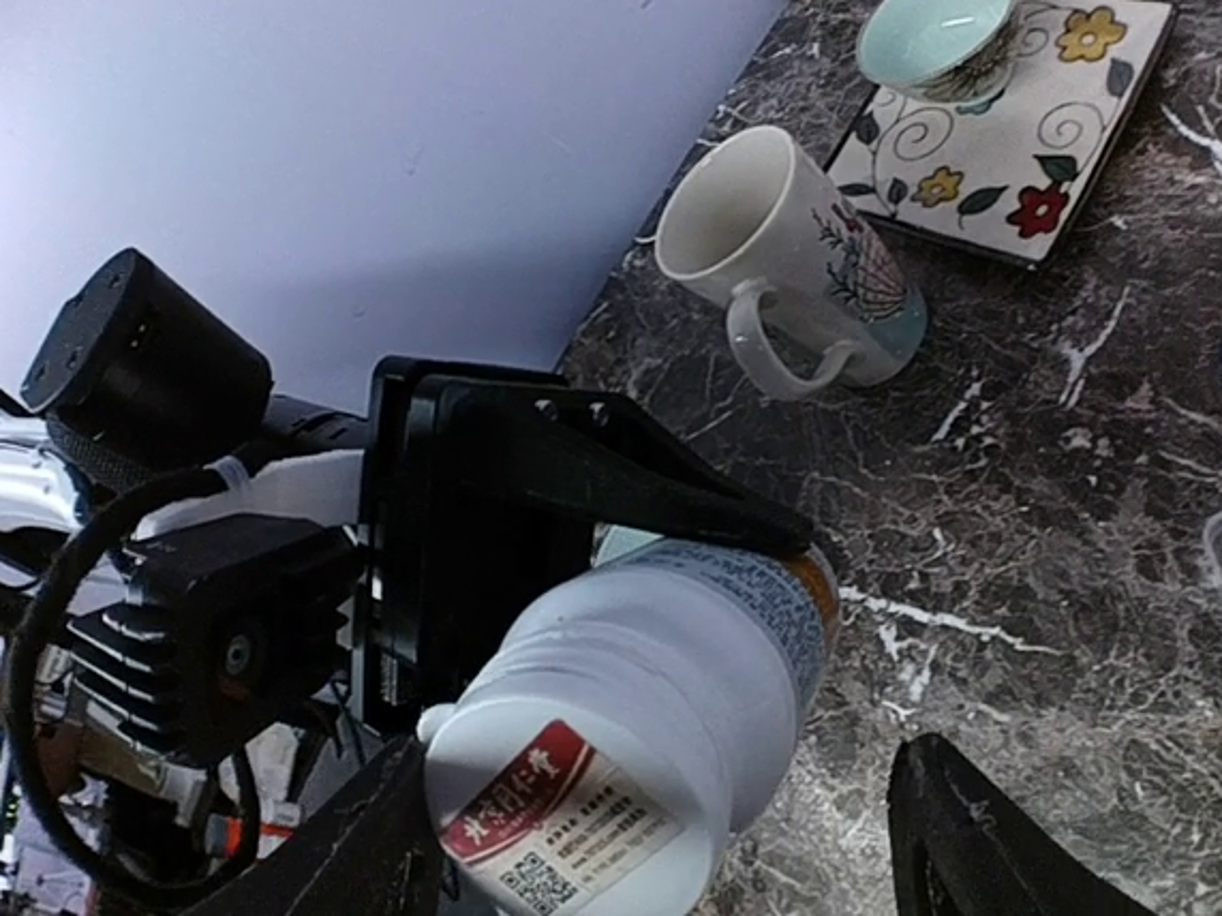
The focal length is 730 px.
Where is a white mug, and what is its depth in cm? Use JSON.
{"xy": [805, 285], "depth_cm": 33.7}
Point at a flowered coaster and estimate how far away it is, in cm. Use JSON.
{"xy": [996, 174], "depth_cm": 38.9}
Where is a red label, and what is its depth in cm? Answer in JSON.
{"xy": [525, 795], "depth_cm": 7.9}
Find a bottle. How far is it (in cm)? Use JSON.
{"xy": [625, 735], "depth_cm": 7.6}
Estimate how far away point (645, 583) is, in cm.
10.8
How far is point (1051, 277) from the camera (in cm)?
34.6
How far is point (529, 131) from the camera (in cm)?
67.1
